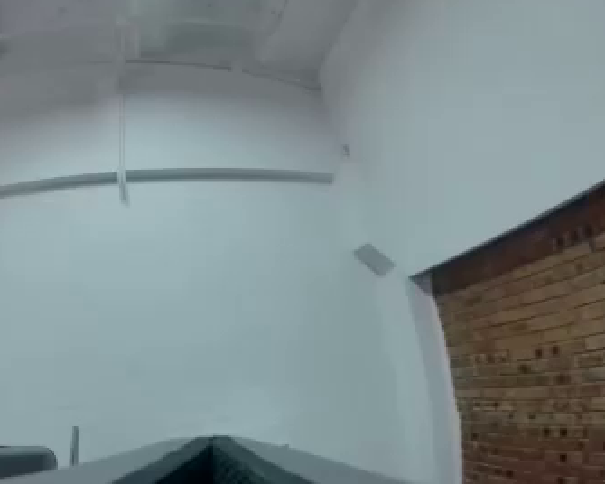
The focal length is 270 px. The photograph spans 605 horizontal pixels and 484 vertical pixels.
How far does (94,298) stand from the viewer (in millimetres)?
885

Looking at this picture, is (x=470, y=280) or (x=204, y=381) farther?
(x=470, y=280)

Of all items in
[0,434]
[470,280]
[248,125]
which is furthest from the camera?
[248,125]

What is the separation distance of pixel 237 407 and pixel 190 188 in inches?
42.17

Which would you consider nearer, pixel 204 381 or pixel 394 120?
pixel 204 381

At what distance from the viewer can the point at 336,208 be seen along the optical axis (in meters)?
1.68

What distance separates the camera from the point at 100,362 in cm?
79.3

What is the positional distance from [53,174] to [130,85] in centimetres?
76.3

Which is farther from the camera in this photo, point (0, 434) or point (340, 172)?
point (340, 172)

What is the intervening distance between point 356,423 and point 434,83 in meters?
1.64

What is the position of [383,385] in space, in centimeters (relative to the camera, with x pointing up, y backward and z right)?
(-71.6, -133.0, 45.6)

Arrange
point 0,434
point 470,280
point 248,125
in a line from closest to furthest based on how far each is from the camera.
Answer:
point 0,434, point 470,280, point 248,125

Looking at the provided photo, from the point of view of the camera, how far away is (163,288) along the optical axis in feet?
3.42

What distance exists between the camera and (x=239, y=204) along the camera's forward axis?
1.39 metres

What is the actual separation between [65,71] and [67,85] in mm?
177

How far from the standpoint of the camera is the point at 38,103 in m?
1.06

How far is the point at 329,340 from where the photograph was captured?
129.5 centimetres

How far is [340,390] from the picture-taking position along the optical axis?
3.967 feet

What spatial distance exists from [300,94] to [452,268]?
4.823 feet

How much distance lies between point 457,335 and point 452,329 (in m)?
0.04

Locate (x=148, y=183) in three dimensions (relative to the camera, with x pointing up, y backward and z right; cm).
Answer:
(32.3, -122.4, -74.1)

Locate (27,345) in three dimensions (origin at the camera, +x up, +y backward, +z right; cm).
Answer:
(-38.2, -66.9, -107.4)

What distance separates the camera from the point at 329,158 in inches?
68.78
